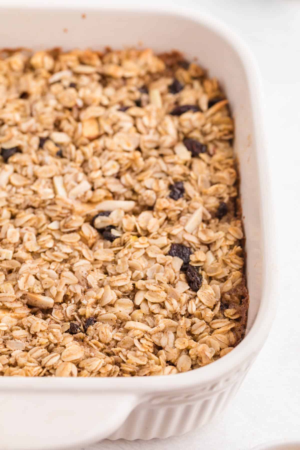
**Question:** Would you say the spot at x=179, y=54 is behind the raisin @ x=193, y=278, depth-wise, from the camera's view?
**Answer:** Yes

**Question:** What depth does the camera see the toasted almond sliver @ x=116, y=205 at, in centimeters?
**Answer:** 42.1 cm

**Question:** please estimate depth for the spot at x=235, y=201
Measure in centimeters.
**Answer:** 42.6 cm

